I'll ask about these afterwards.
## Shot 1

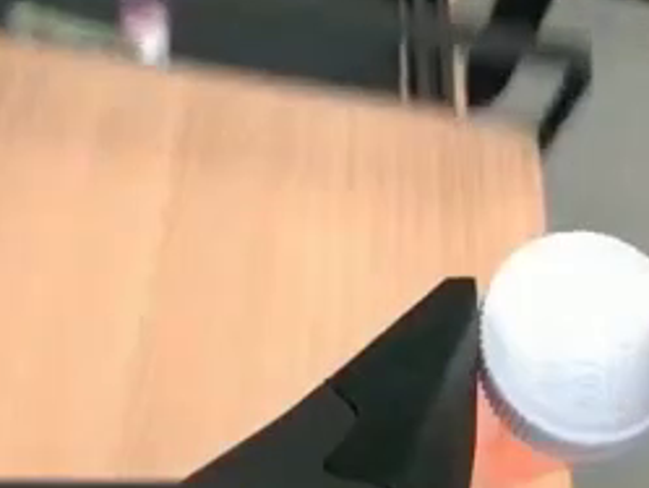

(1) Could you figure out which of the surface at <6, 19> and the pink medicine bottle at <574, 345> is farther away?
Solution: The surface at <6, 19>.
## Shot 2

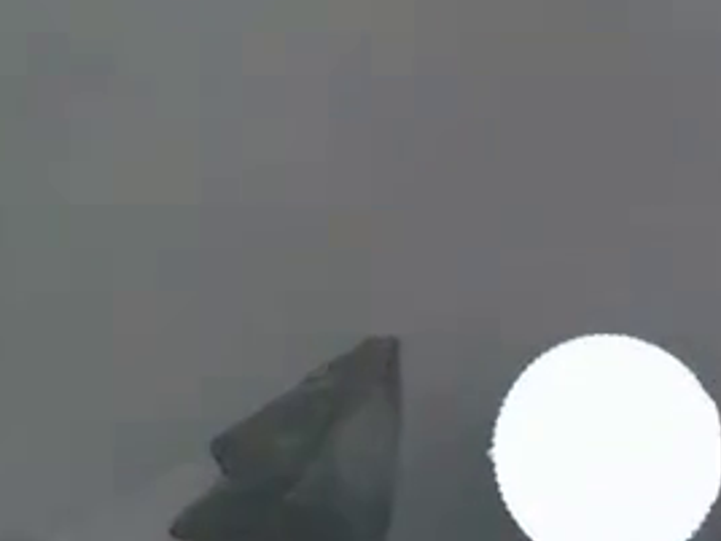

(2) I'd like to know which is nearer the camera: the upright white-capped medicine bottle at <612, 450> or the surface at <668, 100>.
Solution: The upright white-capped medicine bottle at <612, 450>.
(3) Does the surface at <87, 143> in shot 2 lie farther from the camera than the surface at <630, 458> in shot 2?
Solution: Yes.
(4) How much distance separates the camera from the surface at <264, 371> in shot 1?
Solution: Roughly 185 millimeters.
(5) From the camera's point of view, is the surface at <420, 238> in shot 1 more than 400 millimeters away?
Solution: No.
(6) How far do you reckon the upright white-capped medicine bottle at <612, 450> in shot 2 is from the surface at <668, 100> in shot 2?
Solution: Roughly 103 millimeters.
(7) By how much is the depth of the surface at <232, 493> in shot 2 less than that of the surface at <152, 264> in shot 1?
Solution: 124 millimeters.
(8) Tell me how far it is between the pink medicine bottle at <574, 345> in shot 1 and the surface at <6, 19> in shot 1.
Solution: Roughly 374 millimeters.
